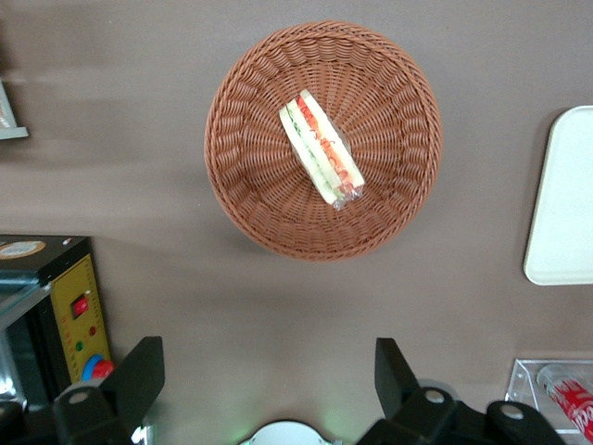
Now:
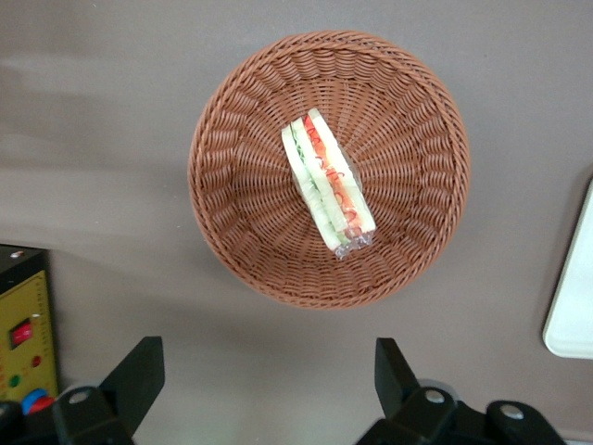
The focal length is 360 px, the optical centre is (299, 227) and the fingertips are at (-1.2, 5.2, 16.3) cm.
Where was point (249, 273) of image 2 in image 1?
[264, 236]
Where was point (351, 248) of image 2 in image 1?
[345, 200]
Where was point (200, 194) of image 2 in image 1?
[216, 172]
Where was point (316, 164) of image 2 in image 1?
[311, 136]
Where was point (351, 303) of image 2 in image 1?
[353, 253]
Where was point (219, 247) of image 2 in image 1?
[236, 217]
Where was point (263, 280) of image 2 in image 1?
[276, 241]
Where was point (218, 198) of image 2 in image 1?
[231, 175]
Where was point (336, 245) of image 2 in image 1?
[334, 199]
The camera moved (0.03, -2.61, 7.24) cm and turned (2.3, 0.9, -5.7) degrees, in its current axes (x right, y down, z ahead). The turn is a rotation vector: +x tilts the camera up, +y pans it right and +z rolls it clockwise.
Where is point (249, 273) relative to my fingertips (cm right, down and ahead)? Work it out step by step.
In image 1: (264, 236)
Lens distortion: small
Without the rotation = (264, 236) rotated by (-2.3, -0.9, 5.7) degrees = (257, 247)
Disparity in y = 247 − 273 = -26 px
Pixels from centre = 247 − 227 = 20 px
Depth = (focal length × move down − pixels from centre × move ahead) / disparity = (360 × (-2.61) − 20 × 7.24) / (-26) = (-939.6 − 144.8) / (-26) = -1084.4 / (-26) = 41.7 cm
Right of the camera = (x − centre x) × depth / focal length = (249 − 299) × 41.7 / 360 = -5.8 cm
Down from the camera = (y − centre y) × depth / focal length = (273 − 227) × 41.7 / 360 = 5.3 cm
Offset = (right, down, depth) − fingertips = (-5.8, 5.3, 41.7) − (-1.2, 5.2, 16.3) = (-4.6, 0.1, 25.4) cm
Between the fingers? no
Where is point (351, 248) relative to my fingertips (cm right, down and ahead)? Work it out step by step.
In image 1: (345, 200)
Lens distortion: small
Without the rotation = (345, 200) rotated by (-2.3, -0.9, 5.7) degrees = (341, 219)
Disparity in y = 219 − 248 = -29 px
Pixels from centre = 219 − 227 = -8 px
Depth = (focal length × move down − pixels from centre × move ahead) / disparity = (360 × (-2.61) − (-8) × 7.24) / (-29) = (-939.6 − (-57.92)) / (-29) = -881.68 / (-29) = 30.4 cm
Right of the camera = (x − centre x) × depth / focal length = (351 − 299) × 30.4 / 360 = 4.4 cm
Down from the camera = (y − centre y) × depth / focal length = (248 − 227) × 30.4 / 360 = 1.8 cm
Offset = (right, down, depth) − fingertips = (4.4, 1.8, 30.4) − (-1.2, 5.2, 16.3) = (5.6, -3.4, 14.1) cm
Between the fingers? no
